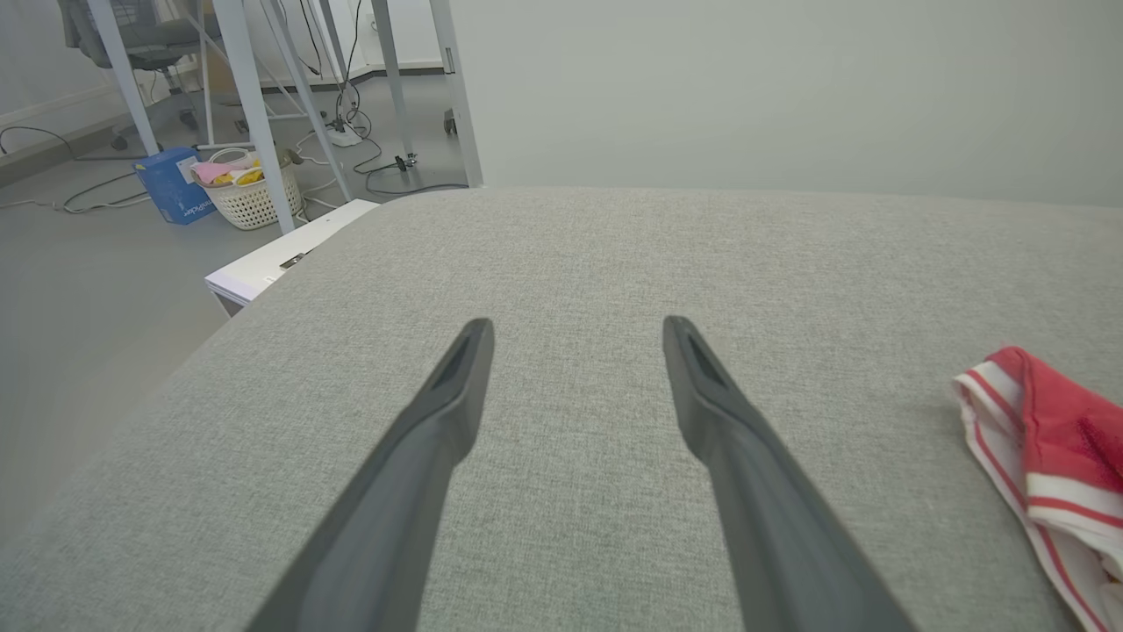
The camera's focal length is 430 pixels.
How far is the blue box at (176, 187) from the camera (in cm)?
126.7
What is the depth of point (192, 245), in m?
1.288
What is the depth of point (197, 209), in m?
1.382
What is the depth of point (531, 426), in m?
0.208
